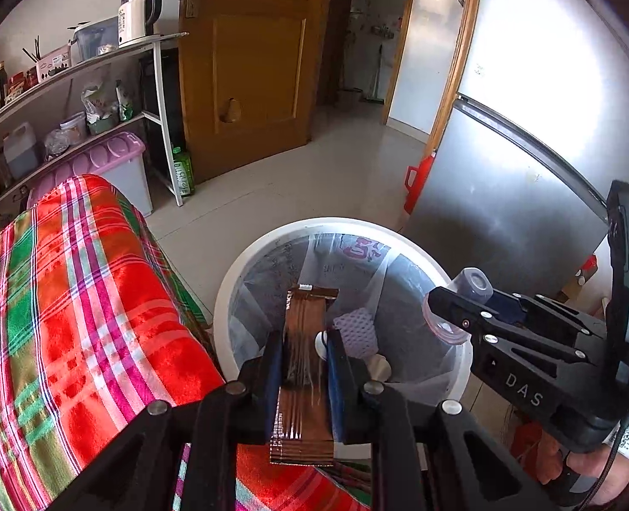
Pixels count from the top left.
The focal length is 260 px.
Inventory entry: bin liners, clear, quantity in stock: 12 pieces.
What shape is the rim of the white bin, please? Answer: The rim of the bin is round.
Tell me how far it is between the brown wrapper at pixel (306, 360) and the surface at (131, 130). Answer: 1296 mm.
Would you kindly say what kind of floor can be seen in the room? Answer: A pale tiled floor.
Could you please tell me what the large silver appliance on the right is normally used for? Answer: It is a refrigerator, normally used for keeping food and drinks cold.
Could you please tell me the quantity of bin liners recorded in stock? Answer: 12 pieces.
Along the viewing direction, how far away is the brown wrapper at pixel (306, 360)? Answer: 105 mm.
